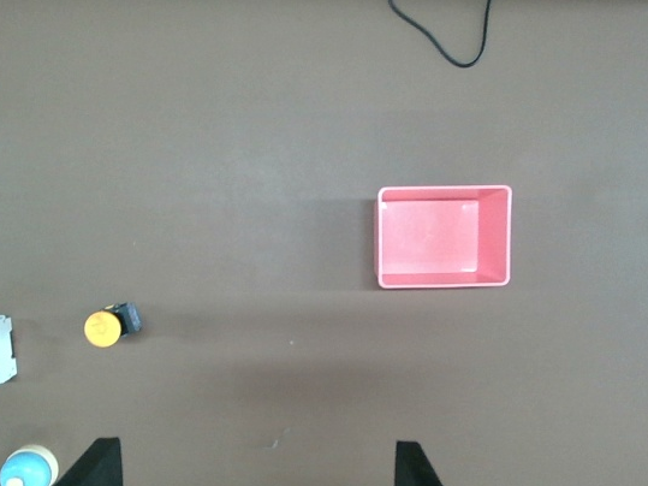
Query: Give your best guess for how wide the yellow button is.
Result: 4 cm
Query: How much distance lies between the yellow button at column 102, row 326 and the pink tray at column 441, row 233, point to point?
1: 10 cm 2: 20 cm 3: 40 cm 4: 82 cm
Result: 3
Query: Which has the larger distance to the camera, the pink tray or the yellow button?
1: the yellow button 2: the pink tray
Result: 2
